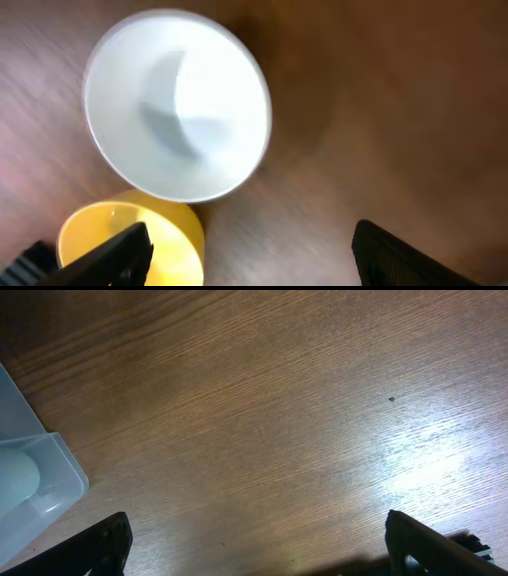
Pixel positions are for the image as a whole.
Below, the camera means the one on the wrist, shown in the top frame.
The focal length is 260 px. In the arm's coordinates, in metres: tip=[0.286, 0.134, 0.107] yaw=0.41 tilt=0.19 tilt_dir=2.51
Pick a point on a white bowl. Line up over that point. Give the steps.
White bowl: pixel (179, 103)
Going straight down, the gripper lands at: (268, 144)
Error right in the picture ~ -0.072 m
Error up in the picture ~ 0.031 m
Picture right, in the arm's axes = (cos(yaw), sin(yaw)) = (cos(0.41), sin(0.41)) = (0.917, 0.399)
Picture up, in the arm's axes = (-sin(yaw), cos(yaw)) = (-0.399, 0.917)
Move = error right * picture right + error up * picture up = -0.072 * (0.917, 0.399) + 0.031 * (-0.399, 0.917) = (-0.078, 0.000) m
Goal = tip + move = (0.286, 0.134) + (-0.078, 0.000) = (0.208, 0.134) m
Length of the move = sqrt((-0.078)**2 + 0.000**2) = 0.078 m
Lined up before the move (within 0.02 m)? 0.078 >= 0.02, so no
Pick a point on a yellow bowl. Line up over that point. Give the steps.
Yellow bowl: pixel (172, 248)
Going straight down, the gripper lands at: (268, 144)
Error right in the picture ~ -0.090 m
Error up in the picture ~ -0.108 m
Picture right, in the arm's axes = (cos(yaw), sin(yaw)) = (cos(0.41), sin(0.41)) = (0.917, 0.399)
Picture up, in the arm's axes = (-sin(yaw), cos(yaw)) = (-0.399, 0.917)
Move = error right * picture right + error up * picture up = -0.090 * (0.917, 0.399) + (-0.108) * (-0.399, 0.917) = (-0.039, -0.135) m
Goal = tip + move = (0.286, 0.134) + (-0.039, -0.135) = (0.247, -0.001) m
Length of the move = sqrt((-0.039)**2 + (-0.135)**2) = 0.141 m
Lined up before the move (within 0.02 m)? 0.141 >= 0.02, so no
